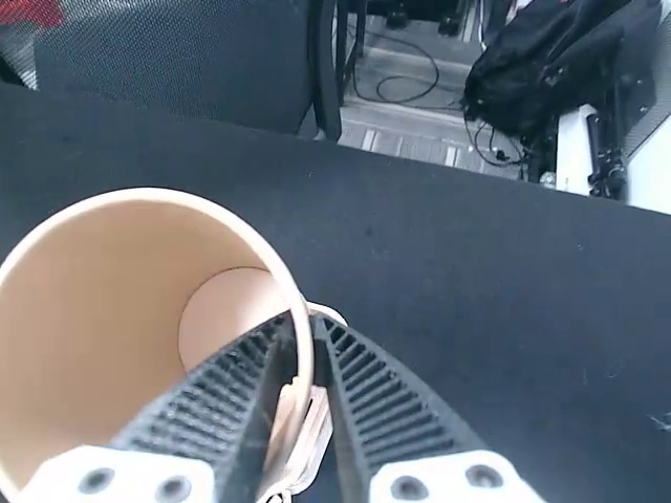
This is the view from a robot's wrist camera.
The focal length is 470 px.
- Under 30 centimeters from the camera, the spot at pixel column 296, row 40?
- no
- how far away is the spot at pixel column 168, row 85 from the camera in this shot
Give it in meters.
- approx. 0.525 meters
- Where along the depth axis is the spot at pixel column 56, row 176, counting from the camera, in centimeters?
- approx. 42.0 centimeters
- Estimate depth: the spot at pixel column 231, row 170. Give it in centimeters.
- approx. 41.3 centimeters
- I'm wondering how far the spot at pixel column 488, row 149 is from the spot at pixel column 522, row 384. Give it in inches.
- approx. 43.1 inches
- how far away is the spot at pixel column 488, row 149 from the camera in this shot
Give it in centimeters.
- approx. 132.3 centimeters
